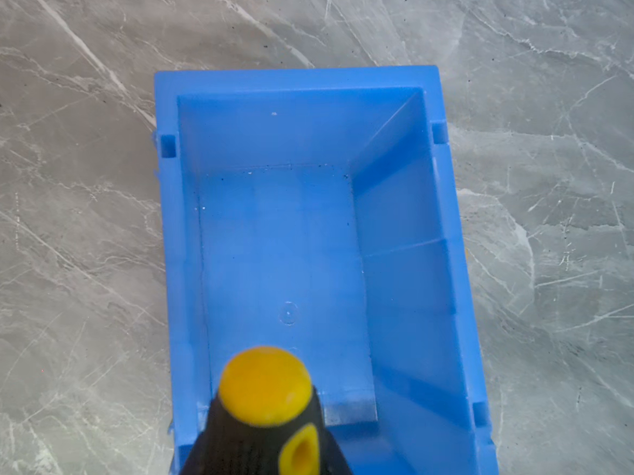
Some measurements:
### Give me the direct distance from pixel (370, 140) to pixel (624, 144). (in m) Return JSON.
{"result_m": 0.279}

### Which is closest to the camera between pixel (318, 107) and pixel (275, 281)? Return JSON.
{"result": "pixel (318, 107)"}

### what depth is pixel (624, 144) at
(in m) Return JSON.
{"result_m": 0.391}

